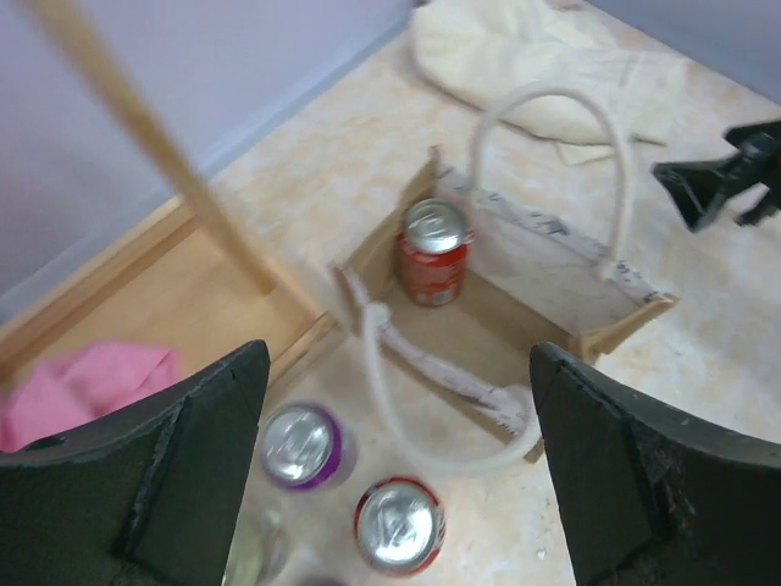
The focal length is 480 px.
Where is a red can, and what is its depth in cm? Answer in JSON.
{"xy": [399, 525], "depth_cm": 32.0}
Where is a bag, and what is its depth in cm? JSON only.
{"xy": [525, 250], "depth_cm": 41.3}
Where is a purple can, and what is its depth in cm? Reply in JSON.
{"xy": [303, 446], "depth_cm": 34.6}
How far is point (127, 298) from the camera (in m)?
0.52
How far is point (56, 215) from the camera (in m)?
0.51
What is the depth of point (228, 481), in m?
0.12
